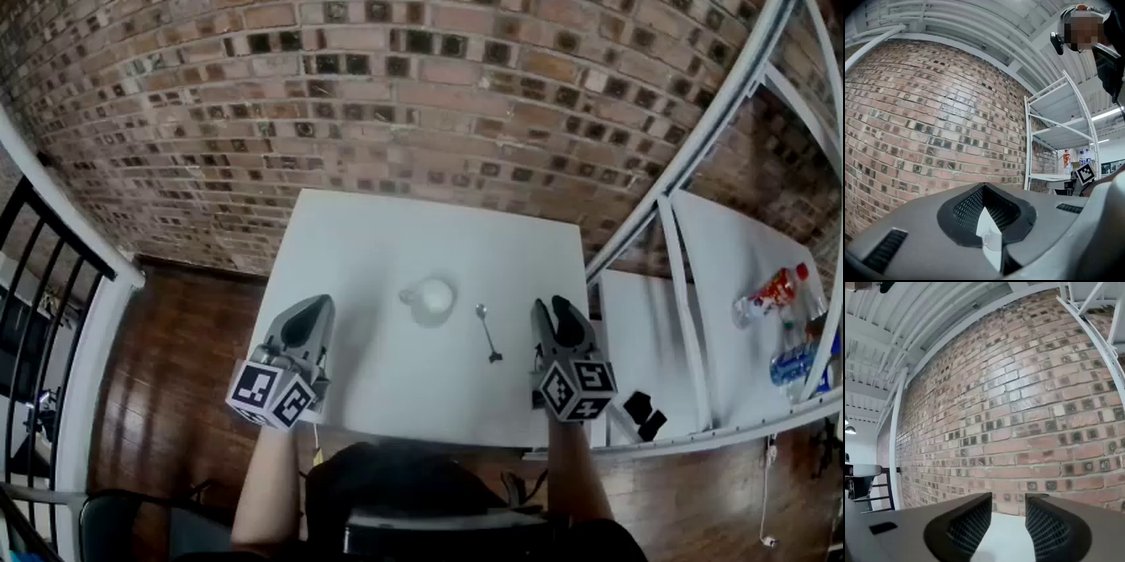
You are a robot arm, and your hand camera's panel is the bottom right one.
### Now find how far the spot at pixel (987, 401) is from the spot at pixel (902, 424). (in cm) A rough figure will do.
166 centimeters

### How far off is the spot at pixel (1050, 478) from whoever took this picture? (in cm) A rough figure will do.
36 centimeters

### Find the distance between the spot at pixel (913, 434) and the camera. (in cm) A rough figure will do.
125 centimeters

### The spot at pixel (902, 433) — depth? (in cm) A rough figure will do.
160 centimeters

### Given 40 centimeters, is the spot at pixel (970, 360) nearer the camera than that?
no

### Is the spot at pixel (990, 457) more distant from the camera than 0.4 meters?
yes

